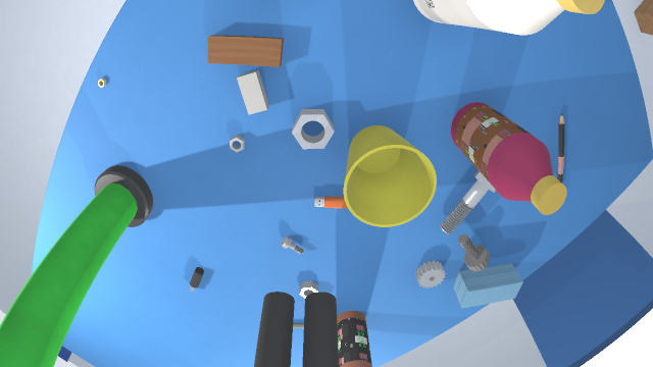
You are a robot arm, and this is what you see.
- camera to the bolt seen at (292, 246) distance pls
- The camera is 16.4 inches from the bolt seen at (292, 246).
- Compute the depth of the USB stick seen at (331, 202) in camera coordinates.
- The depth is 15.1 inches.
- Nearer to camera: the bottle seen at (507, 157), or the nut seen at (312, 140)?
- The bottle is closest.
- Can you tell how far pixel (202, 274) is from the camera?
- It's about 17.4 inches away.
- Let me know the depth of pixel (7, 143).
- It's about 48.2 inches away.
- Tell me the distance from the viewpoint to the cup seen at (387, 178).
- Approximately 14.2 inches.
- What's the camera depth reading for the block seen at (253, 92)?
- I'd estimate 12.1 inches.
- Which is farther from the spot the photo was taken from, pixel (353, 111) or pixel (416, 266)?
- Probably pixel (416, 266).
